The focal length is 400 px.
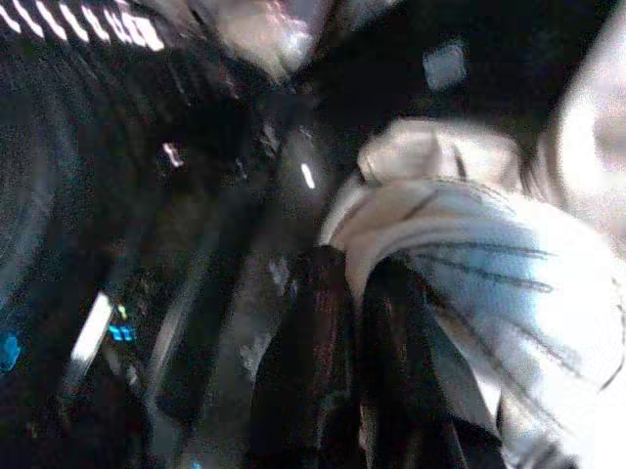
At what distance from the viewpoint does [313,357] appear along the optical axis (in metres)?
0.064

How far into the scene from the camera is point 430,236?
85 millimetres

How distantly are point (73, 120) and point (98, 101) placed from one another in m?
0.036

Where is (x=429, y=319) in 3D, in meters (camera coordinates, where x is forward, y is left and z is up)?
(0.072, -0.021, -0.015)

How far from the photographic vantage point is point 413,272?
0.266 ft

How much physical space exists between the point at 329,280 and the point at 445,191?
3.6cm

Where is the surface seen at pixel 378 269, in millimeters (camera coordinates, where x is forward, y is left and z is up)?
(81, -13, -7)

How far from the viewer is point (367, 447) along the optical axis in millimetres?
64

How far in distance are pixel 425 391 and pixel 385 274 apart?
25mm

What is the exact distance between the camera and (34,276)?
0.436 metres

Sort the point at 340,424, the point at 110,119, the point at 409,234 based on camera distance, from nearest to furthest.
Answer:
the point at 340,424 < the point at 409,234 < the point at 110,119

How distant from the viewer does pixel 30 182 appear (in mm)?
446

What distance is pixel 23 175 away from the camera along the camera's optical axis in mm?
442

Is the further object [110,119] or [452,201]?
[110,119]

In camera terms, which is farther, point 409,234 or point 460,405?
point 409,234

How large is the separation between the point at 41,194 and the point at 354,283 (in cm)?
49.3

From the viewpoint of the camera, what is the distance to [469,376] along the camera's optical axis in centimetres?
6.7

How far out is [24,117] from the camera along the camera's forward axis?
0.426 m

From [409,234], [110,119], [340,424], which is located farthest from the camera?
[110,119]

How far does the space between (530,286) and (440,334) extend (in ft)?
0.095

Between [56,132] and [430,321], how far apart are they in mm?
503

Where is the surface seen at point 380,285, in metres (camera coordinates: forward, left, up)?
(0.076, -0.012, -0.010)

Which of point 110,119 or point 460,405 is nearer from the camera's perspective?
point 460,405
